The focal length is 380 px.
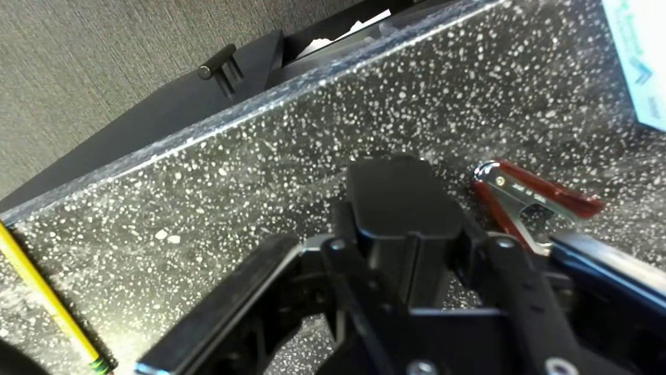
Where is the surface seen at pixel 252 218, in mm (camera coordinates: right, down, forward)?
(-44, 16, 205)

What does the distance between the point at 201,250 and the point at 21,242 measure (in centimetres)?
9.2

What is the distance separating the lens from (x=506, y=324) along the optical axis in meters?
0.092

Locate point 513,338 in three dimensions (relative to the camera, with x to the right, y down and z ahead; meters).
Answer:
(0.041, 0.034, 0.087)

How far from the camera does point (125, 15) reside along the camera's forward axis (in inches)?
36.38

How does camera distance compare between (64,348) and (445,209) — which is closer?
(445,209)

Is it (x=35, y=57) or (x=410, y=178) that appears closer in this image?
(x=410, y=178)

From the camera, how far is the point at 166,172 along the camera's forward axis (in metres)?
0.190

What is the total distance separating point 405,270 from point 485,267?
1.27 inches

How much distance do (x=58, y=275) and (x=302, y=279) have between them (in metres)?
0.179

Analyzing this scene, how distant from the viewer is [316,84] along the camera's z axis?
177 mm

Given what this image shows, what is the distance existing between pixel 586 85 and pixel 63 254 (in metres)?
0.283

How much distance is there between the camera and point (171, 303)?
226mm

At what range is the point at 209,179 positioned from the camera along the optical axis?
19.3cm

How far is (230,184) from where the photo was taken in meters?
0.195

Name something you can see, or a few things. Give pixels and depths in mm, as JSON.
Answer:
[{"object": "red-handled staple remover", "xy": [515, 194], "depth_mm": 192}]

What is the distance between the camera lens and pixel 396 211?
0.151 meters

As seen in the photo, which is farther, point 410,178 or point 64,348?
point 64,348
